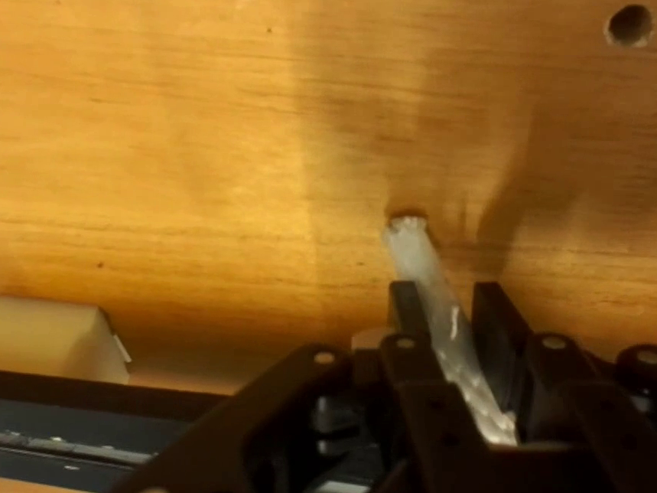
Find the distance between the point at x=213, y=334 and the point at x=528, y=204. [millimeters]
Around 145 millimeters.
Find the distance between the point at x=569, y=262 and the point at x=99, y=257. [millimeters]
Around 178 millimeters.
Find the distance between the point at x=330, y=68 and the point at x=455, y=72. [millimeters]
Around 34 millimeters.
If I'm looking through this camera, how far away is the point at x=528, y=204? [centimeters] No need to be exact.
It's about 17 centimeters away.
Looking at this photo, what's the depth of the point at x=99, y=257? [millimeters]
Roughly 230 millimeters from the viewpoint.
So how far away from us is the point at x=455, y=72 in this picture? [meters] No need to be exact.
It's roughly 0.15 meters from the lens.
